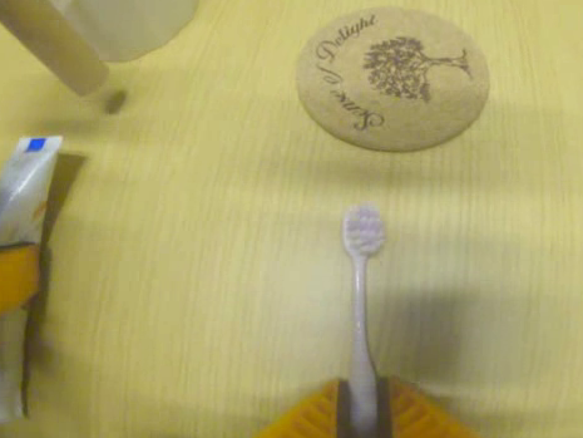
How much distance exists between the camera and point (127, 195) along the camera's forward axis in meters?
0.176

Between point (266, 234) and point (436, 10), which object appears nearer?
point (266, 234)

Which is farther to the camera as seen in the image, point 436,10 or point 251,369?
point 436,10

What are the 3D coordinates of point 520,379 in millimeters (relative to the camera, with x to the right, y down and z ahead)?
(86, 72, 126)

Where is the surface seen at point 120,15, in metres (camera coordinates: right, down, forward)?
(-0.091, -0.114, 0.166)

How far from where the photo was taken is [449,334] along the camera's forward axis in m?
0.136

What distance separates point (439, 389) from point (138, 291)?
0.425 ft

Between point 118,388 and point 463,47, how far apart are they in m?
0.242

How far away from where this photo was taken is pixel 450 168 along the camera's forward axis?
155mm

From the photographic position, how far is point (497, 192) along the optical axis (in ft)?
0.486

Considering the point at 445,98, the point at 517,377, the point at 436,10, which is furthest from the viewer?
the point at 436,10

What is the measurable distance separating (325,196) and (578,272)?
0.112 meters

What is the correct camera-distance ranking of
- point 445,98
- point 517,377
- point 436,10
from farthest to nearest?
point 436,10, point 445,98, point 517,377

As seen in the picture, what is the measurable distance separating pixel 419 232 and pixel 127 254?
0.124 meters

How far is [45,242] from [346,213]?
0.494ft

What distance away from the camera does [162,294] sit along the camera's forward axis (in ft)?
0.525

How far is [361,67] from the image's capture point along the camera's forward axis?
16.9 cm

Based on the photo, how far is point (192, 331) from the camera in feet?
0.504

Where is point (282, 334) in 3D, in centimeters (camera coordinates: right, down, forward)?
(-0.4, 5.0, 14.8)

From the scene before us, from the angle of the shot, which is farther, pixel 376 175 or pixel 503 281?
pixel 376 175

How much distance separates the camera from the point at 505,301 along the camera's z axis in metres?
0.136

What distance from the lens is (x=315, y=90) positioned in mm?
169

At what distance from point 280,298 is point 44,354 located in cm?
12.9
